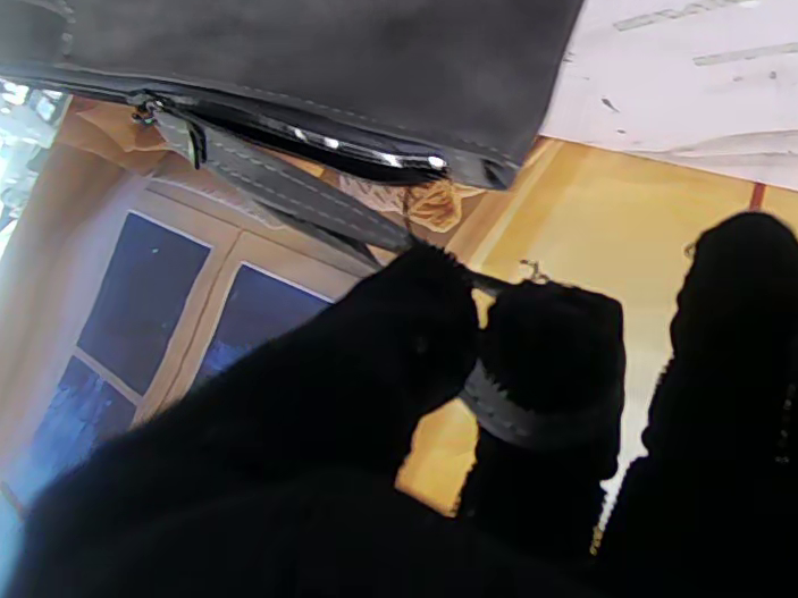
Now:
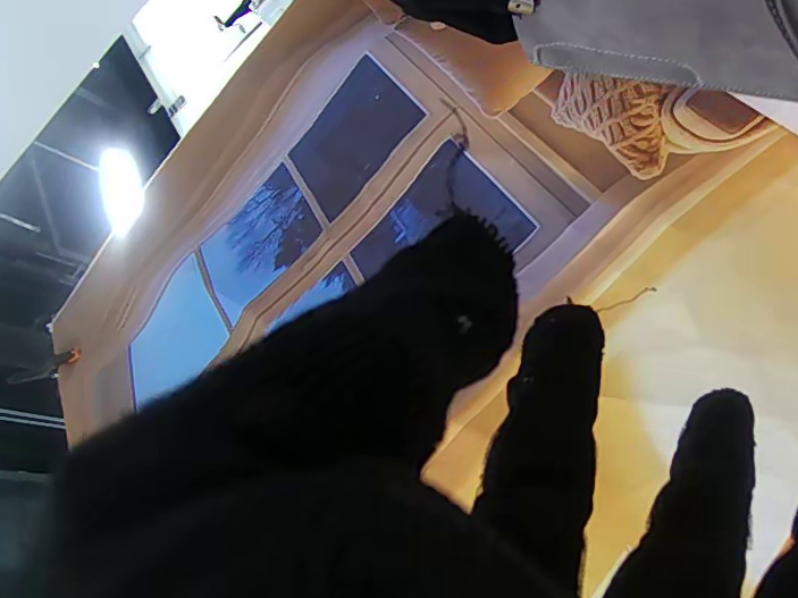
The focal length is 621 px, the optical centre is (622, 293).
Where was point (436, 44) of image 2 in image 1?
[202, 179]
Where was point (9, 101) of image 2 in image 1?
out of view
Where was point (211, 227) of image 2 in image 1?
[12, 453]
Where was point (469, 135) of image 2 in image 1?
[262, 253]
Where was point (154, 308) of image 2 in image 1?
out of view
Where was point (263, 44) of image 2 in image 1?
[17, 241]
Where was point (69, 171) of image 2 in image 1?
out of view
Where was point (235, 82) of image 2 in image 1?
out of view
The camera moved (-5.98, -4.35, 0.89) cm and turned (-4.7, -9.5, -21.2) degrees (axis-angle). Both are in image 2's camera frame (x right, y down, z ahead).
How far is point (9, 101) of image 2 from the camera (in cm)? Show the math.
Match in image 1: out of view, so can't triangulate
Depth: about 105.9 cm
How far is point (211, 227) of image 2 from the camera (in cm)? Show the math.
Match in image 1: (12, 453)
Lens distortion: too large to triangulate
Depth: about 103.0 cm
